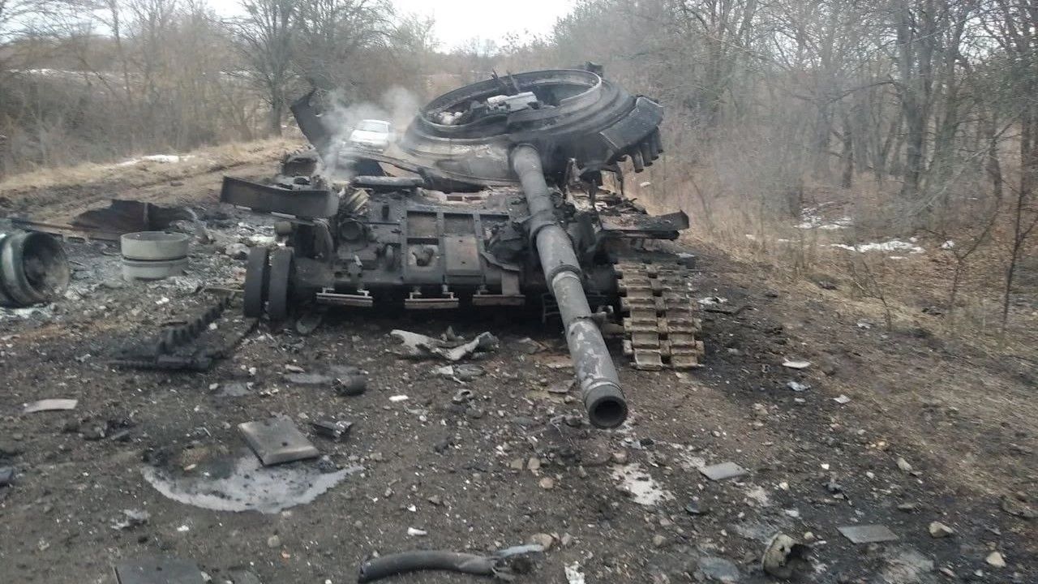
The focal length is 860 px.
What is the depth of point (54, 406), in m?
5.457
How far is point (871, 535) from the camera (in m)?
4.262
